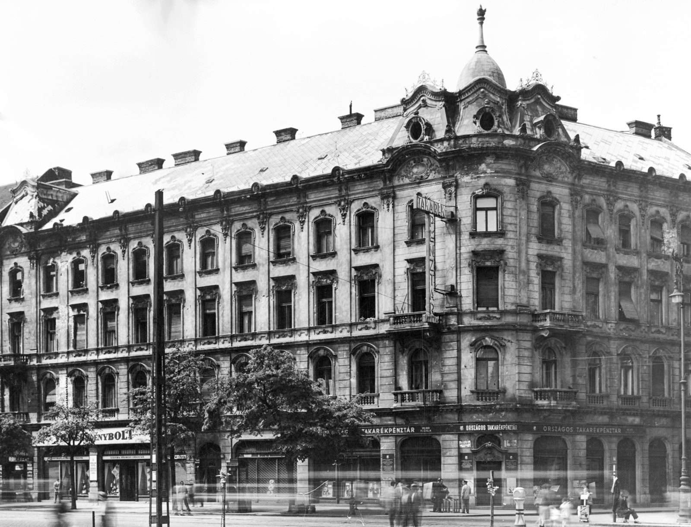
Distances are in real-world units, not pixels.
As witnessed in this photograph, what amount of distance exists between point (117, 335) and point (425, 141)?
23399mm

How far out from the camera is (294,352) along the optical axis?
59938mm

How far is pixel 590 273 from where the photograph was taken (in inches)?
2259

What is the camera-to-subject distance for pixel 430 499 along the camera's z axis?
5209 centimetres

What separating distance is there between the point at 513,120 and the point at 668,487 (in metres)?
20.2

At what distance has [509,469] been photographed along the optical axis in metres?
52.8

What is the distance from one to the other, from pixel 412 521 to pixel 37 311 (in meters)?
38.9

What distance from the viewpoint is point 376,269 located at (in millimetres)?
57125

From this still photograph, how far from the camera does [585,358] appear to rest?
185 ft

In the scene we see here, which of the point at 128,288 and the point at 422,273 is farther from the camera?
the point at 128,288

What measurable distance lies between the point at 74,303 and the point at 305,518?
28.4 m

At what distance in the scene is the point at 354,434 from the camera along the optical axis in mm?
52062

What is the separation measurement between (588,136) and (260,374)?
2356 centimetres

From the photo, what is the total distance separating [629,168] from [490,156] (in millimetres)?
8990

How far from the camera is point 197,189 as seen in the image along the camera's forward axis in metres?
67.3

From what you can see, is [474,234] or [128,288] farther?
[128,288]

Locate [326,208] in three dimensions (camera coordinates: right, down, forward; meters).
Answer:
(-0.95, -2.77, 59.25)

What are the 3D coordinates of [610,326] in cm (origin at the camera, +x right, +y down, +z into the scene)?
(1310, 311, 5778)

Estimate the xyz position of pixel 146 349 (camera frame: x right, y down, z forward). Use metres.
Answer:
(-11.31, 4.91, 66.31)

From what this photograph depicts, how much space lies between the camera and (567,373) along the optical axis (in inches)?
2186
